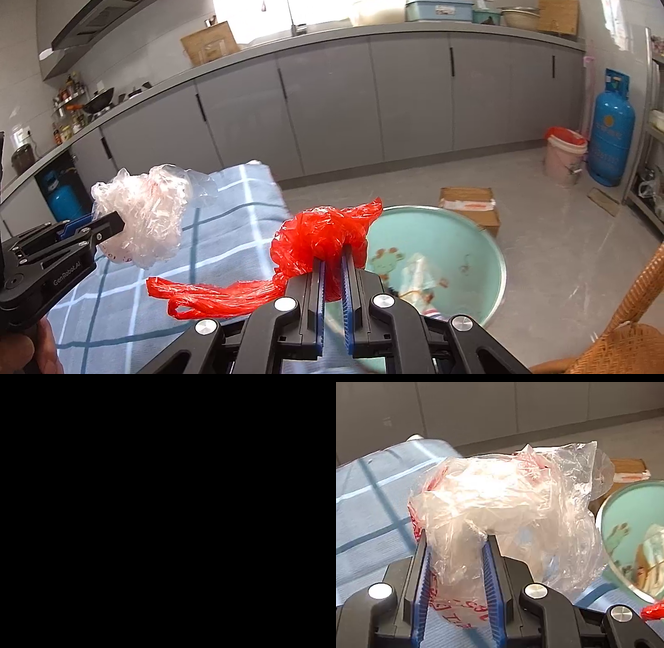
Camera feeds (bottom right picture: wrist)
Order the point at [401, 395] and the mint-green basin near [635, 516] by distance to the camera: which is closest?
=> The mint-green basin near [635, 516]
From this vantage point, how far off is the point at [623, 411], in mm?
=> 1428 mm
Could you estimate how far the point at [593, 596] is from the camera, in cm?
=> 25.2 cm
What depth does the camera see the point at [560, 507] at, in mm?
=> 129 mm
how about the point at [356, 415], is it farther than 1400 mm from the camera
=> No
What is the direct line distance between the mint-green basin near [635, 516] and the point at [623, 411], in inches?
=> 49.8 in
